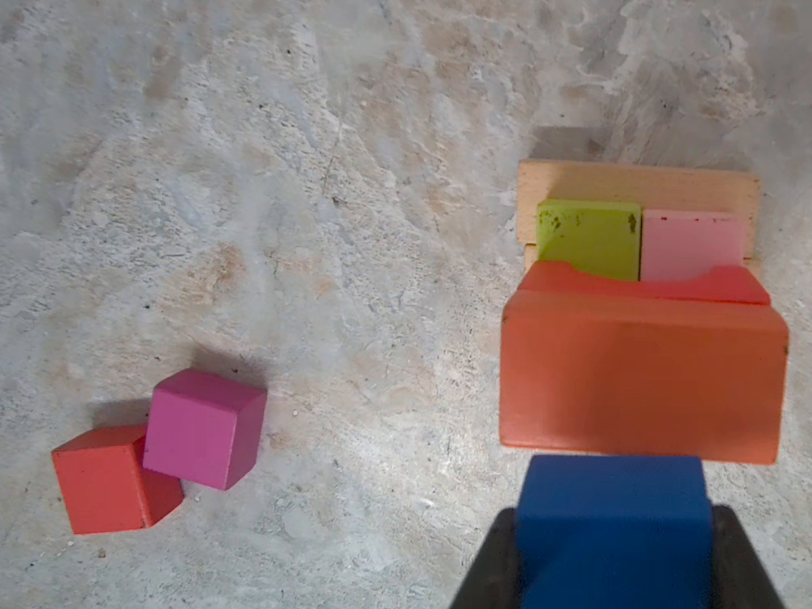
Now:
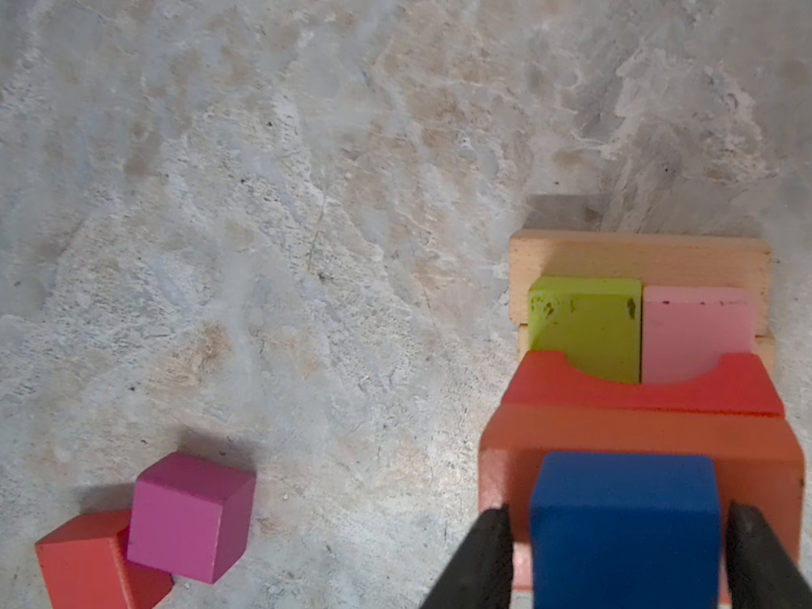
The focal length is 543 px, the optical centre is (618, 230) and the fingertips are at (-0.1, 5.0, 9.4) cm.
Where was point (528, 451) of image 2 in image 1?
[546, 319]
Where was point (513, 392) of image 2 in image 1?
[527, 284]
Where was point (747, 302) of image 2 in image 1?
[737, 222]
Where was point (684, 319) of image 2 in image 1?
[678, 238]
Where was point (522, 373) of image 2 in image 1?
[531, 277]
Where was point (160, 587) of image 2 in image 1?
[172, 497]
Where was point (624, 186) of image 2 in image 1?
[625, 120]
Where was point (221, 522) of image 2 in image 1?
[236, 430]
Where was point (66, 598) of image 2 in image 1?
[82, 504]
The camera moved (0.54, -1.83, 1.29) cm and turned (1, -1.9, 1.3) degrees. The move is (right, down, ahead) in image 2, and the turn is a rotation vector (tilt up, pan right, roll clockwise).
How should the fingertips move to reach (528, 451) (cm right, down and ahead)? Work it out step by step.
In image 1: (546, 319)
Lens distortion: small
Corrected for the turn = (546, 319) rotated by (-1, 1.9, -1.3) degrees = (566, 330)
Disparity in y = 330 - 451 = -121 px
Pixels from centre = 330 - 230 = 100 px
Depth = (focal length · move down - pixels from centre · move ahead) / disparity = (543 · (-1.83) - 100 · 1.29) / (-121) = (-993.69 - 129) / (-121) = -1122.69 / (-121) = 9.3 cm
Right of the camera ≈ -1.5 cm
Down from the camera ≈ 3.5 cm
From the fingertips = (right, down, depth) - fingertips = (-1.5, 3.5, 9.3) - (-0.1, 5.0, 9.4) = (-1.4, -1.5, -0.1) cm
If I closed now, would that point be between the fingertips? maybe
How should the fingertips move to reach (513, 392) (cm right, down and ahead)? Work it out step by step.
In image 1: (527, 284)
Lens distortion: small
Corrected for the turn = (527, 284) rotated by (-1, 1.9, -1.3) degrees = (547, 295)
Disparity in y = 295 - 392 = -97 px
Pixels from centre = 295 - 230 = 65 px
Depth = (focal length · move down - pixels from centre · move ahead) / disparity = (543 · (-1.83) - 65 · 1.29) / (-97) = (-993.69 - 83.85) / (-97) = -1077.54 / (-97) = 11.1 cm
Right of the camera ≈ -2.1 cm
Down from the camera ≈ 3.1 cm
From the fingertips = (right, down, depth) - fingertips = (-2.1, 3.1, 11.1) - (-0.1, 5.0, 9.4) = (-2.0, -1.9, 1.7) cm
If I closed now, would that point be between the fingertips? no
